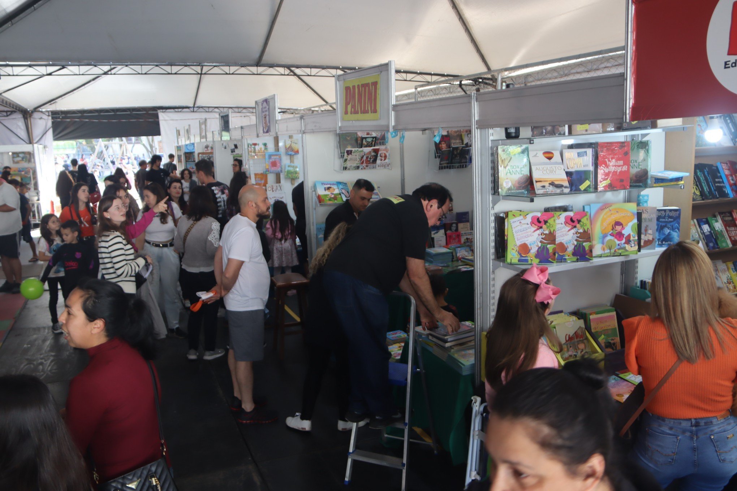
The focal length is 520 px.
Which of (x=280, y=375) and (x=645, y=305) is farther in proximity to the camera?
(x=280, y=375)

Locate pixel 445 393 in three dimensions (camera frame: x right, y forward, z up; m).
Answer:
(0.41, 2.76, -0.78)

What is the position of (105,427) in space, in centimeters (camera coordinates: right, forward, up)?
(-85, 169, -59)

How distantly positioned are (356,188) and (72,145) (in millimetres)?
21324

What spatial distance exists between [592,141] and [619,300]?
3.24 ft

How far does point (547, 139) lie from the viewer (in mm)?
2748

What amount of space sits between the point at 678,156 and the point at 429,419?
2141 millimetres

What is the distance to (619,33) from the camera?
27.1 feet

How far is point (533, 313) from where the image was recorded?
1.94 m

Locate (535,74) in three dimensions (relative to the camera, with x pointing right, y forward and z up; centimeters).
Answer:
(389, 1216, 397)

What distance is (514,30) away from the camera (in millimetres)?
8672

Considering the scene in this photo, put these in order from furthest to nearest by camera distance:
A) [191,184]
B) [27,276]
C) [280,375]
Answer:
[191,184] → [27,276] → [280,375]

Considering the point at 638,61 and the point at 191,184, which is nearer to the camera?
the point at 638,61

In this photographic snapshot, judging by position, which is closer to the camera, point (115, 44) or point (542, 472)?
point (542, 472)

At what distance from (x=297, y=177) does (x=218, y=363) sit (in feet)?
8.10

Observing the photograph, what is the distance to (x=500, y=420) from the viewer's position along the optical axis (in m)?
0.92

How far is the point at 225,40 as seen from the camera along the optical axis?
9.51m

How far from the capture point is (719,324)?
1733mm

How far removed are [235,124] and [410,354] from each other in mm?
17398

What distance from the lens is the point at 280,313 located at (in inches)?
181

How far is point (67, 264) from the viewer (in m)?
4.37

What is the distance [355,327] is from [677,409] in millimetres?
1398

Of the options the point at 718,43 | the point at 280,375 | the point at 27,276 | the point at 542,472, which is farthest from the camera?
the point at 27,276
